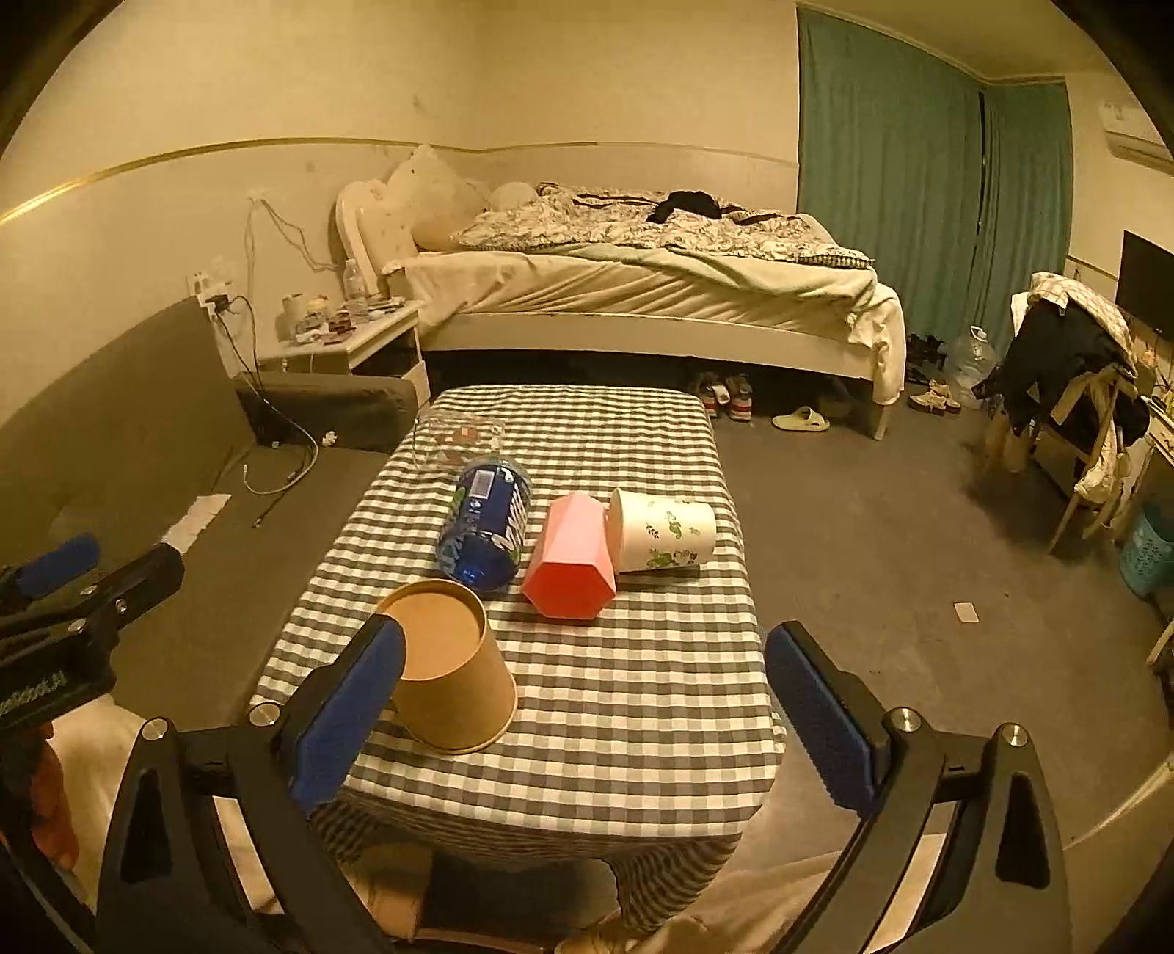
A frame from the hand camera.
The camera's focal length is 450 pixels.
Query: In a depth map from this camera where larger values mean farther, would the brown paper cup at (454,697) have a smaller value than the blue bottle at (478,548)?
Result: yes
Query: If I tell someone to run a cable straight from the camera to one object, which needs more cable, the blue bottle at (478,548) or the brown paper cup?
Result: the blue bottle
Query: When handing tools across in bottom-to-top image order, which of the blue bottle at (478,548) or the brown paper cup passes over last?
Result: the blue bottle
